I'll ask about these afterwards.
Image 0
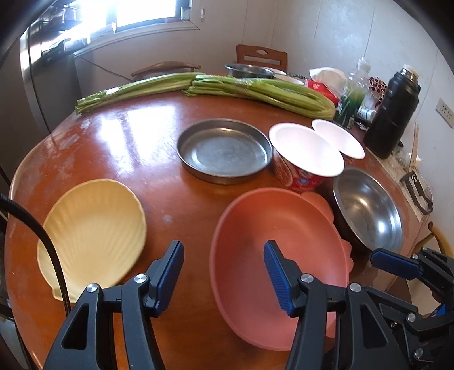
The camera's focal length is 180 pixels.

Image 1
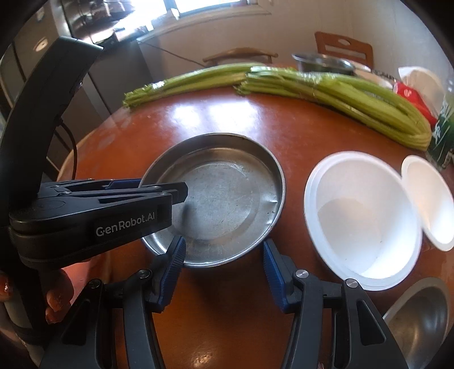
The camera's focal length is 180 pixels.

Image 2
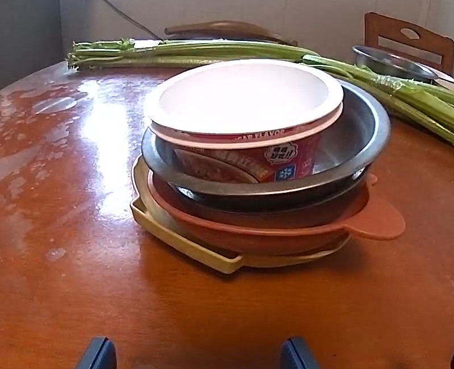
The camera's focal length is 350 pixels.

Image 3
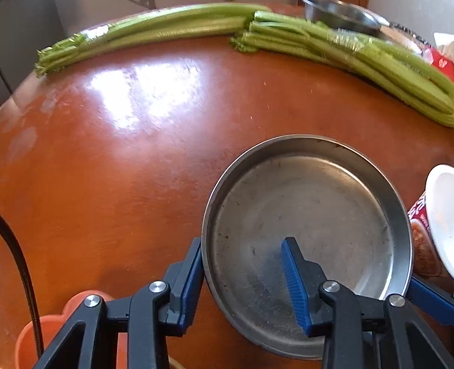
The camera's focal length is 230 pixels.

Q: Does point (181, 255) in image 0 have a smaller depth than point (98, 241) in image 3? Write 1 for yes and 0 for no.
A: 1
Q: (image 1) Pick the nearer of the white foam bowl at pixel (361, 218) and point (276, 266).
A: point (276, 266)
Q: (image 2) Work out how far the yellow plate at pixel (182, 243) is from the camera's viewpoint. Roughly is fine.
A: 18cm
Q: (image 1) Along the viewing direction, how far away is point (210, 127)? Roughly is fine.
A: 26cm
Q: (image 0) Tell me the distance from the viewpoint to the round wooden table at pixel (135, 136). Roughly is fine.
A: 27cm
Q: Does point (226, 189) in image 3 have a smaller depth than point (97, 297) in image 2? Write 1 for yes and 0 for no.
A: 1
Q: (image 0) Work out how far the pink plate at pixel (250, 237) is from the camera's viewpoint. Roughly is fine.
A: 17cm
